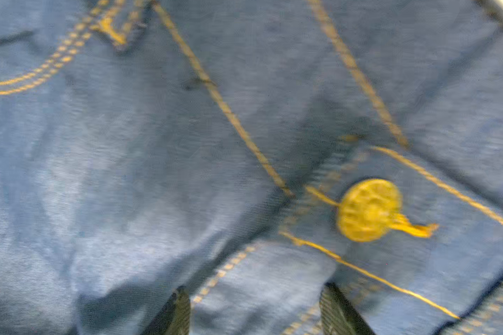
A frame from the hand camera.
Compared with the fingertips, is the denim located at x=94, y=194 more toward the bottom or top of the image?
The denim located at x=94, y=194 is closer to the top edge than the fingertips.
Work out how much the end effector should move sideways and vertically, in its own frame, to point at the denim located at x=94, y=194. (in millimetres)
You'd move 75mm to the left and 26mm up.
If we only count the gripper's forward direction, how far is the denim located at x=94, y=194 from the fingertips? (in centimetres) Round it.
The denim located at x=94, y=194: 3cm.
